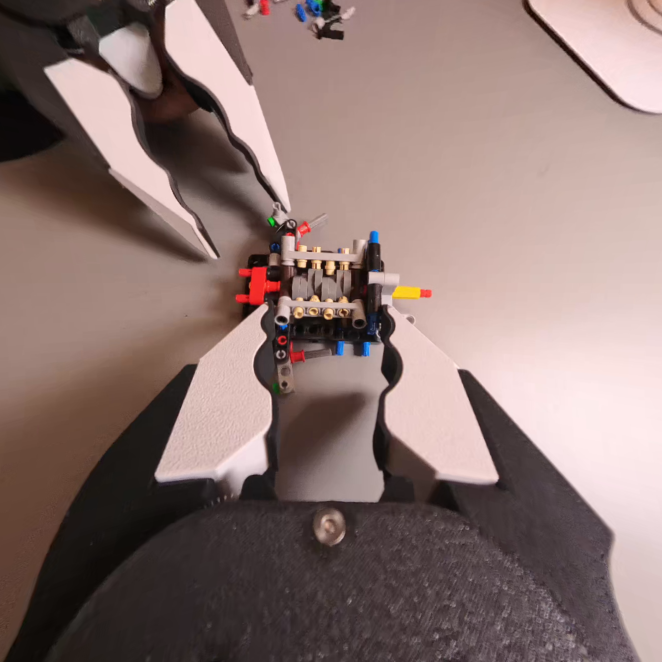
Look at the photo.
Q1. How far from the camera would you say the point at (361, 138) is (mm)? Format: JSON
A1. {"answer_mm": 218}

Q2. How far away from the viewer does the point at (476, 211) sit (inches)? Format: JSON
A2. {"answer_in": 7.9}

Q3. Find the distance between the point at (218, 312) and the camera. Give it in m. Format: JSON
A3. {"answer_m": 0.182}

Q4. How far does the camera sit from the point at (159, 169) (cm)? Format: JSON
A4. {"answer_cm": 14.6}

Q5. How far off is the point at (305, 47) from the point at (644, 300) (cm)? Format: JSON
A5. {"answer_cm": 32.9}

